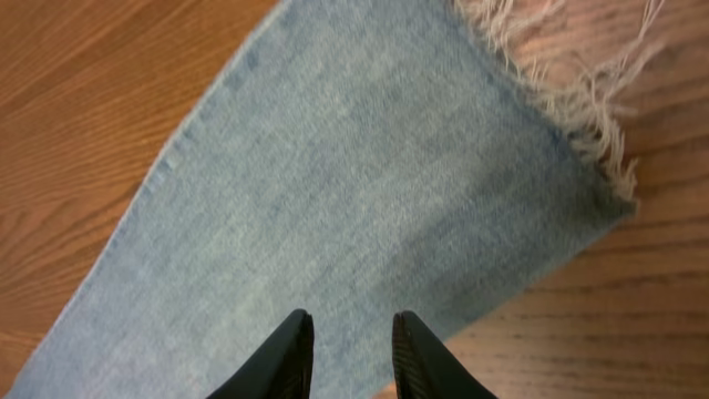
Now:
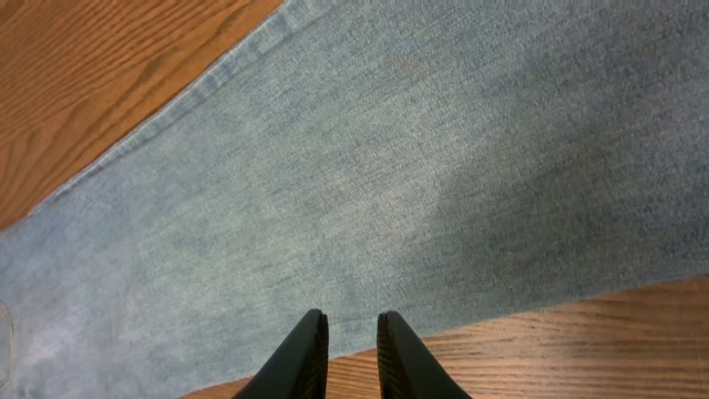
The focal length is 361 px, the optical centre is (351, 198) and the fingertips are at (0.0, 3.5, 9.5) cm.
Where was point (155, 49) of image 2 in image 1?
[143, 172]
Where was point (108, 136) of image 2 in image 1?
[91, 235]
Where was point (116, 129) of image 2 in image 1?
[100, 231]
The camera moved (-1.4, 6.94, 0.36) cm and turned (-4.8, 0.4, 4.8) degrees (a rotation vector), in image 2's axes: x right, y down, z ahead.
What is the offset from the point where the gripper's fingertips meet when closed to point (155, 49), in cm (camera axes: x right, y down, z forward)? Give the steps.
Same point in image 1: (143, 172)
Lens distortion: small
With the camera's turn undone = (143, 172) rotated by (4.8, -0.4, -4.8) degrees = (135, 159)
Disparity in y = 159 − 49 = 110 px
Pixels from centre = 159 − 198 = -39 px
Depth = (focal length × move down − pixels from centre × move ahead) ÷ disparity = (361 × 6.94 − (-39) × 0.36) ÷ 110 = (2505.34 − (-14.04)) ÷ 110 = 2519.38 ÷ 110 = 22.9 cm
Right of the camera ≈ -12.6 cm
Down from the camera ≈ -9.6 cm
Offset = (right, down, depth) − fingertips = (-12.6, -9.6, 22.9) − (0.0, 3.5, 9.5) = (-12.6, -13.1, 13.4) cm
Between the fingers? no
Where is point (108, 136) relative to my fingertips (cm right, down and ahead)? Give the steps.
Same point in image 1: (91, 235)
Lens distortion: small
With the camera's turn undone = (91, 235) rotated by (4.8, -0.4, -4.8) degrees = (92, 226)
Disparity in y = 226 − 136 = 90 px
Pixels from centre = 226 − 198 = 28 px
Depth = (focal length × move down − pixels from centre × move ahead) ÷ disparity = (361 × 6.94 − 28 × 0.36) ÷ 90 = (2505.34 − 10.08) ÷ 90 = 2495.26 ÷ 90 = 27.7 cm
Right of the camera ≈ -18.9 cm
Down from the camera ≈ -4.8 cm
Offset = (right, down, depth) − fingertips = (-18.9, -4.8, 27.7) − (0.0, 3.5, 9.5) = (-18.9, -8.3, 18.2) cm
Between the fingers? no
